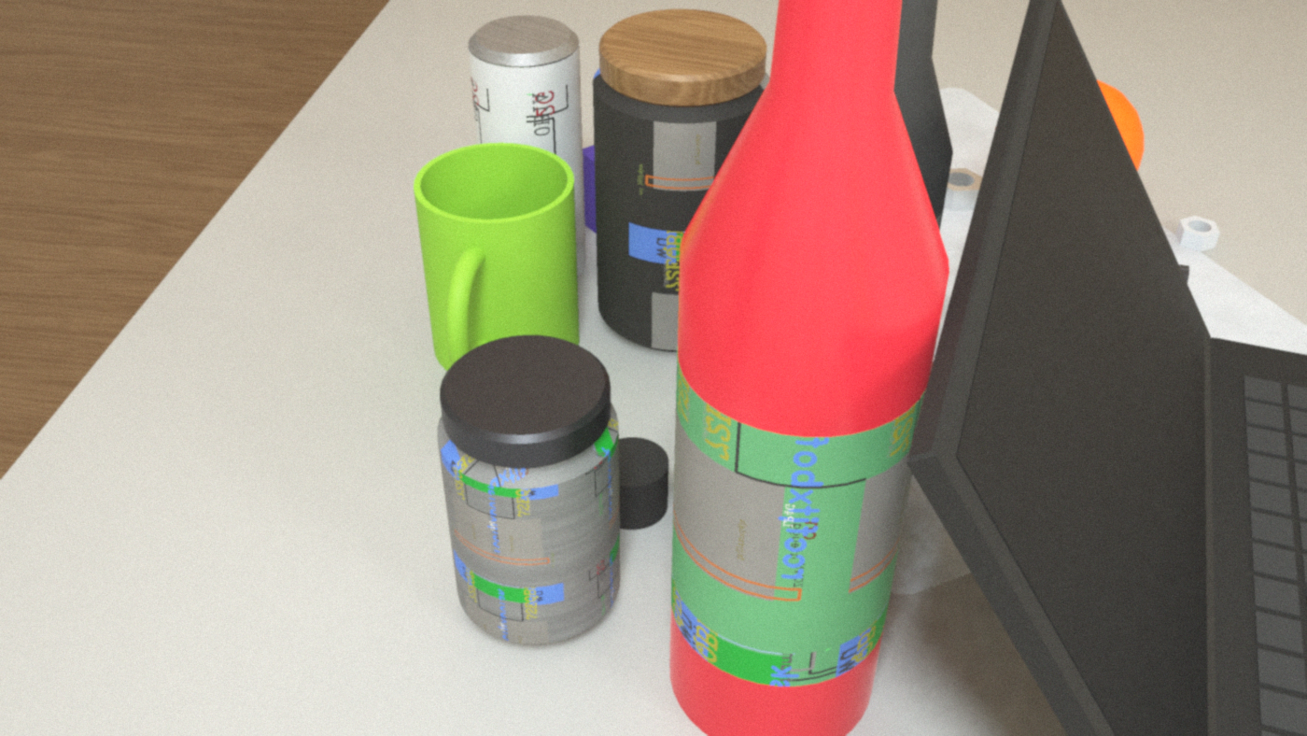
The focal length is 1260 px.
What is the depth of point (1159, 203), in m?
0.743
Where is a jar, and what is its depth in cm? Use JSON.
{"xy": [531, 487], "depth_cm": 42.5}
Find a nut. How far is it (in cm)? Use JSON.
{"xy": [962, 190], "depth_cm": 72.6}
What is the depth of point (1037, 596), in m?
0.332
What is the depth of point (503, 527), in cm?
43.7
